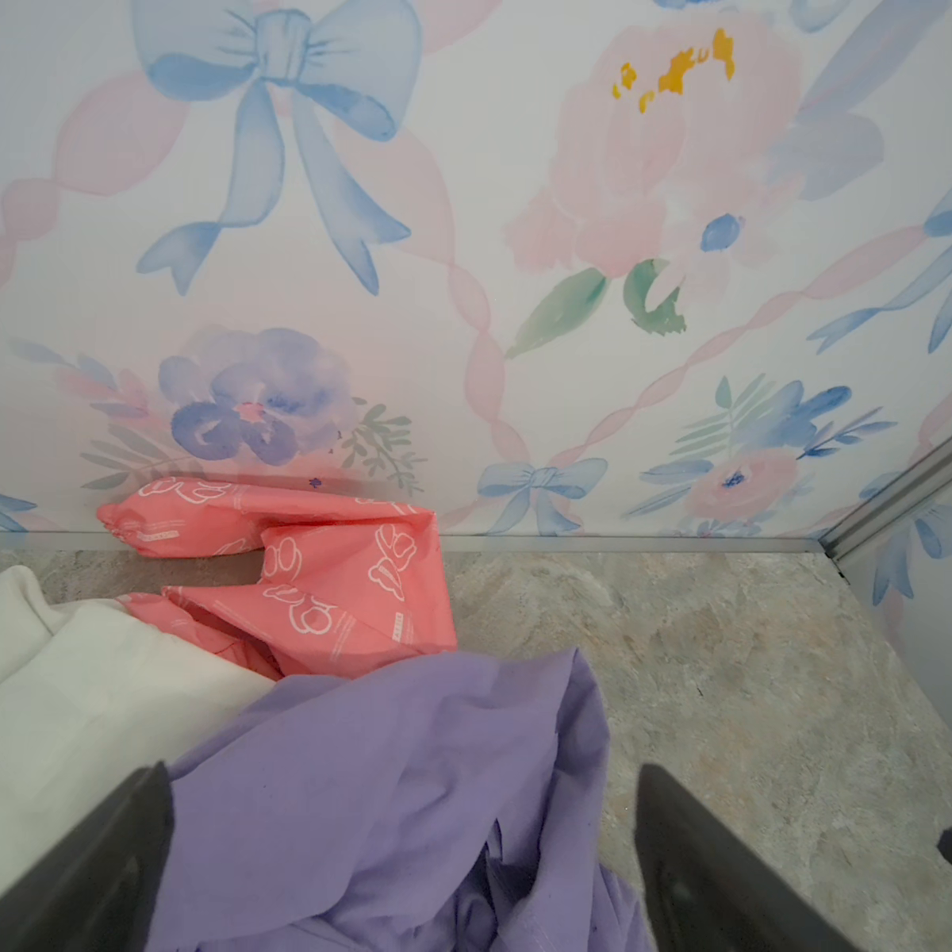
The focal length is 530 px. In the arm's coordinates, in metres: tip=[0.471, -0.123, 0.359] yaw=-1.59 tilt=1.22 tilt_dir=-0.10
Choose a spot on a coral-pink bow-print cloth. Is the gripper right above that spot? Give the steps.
Coral-pink bow-print cloth: pixel (345, 606)
Spot straight below the gripper: (296, 925)
Error right in the image ≈ 0.015 m
Error up in the image ≈ 0.163 m
Image right, in the arm's axes = (cos(yaw), sin(yaw)) = (cos(-1.59), sin(-1.59)) = (-0.019, -1.000)
Image up, in the arm's axes = (-sin(yaw), cos(yaw)) = (1.000, -0.019)
Move = error right · image right + error up · image up = 0.015 · (-0.019, -1.000) + 0.163 · (1.000, -0.019) = (0.163, -0.018) m
Goal = tip + move = (0.471, -0.123) + (0.163, -0.018) = (0.634, -0.141) m
Distance to move = √(0.163² + (-0.018)²) = 0.164 m
Lined up (within 0.02 m)? 0.164 ≥ 0.02, so no
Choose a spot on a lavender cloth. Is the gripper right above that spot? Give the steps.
Lavender cloth: pixel (388, 811)
Spot straight below the gripper: (296, 925)
Error right in the image ≈ 0.044 m
Error up in the image ≈ 0.047 m
Image right, in the arm's axes = (cos(yaw), sin(yaw)) = (cos(-1.59), sin(-1.59)) = (-0.019, -1.000)
Image up, in the arm's axes = (-sin(yaw), cos(yaw)) = (1.000, -0.019)
Move = error right · image right + error up · image up = 0.044 · (-0.019, -1.000) + 0.047 · (1.000, -0.019) = (0.046, -0.045) m
Goal = tip + move = (0.471, -0.123) + (0.046, -0.045) = (0.517, -0.168) m
Distance to move = √(0.046² + (-0.045)²) = 0.064 m
Lined up (within 0.02 m)? 0.064 ≥ 0.02, so no
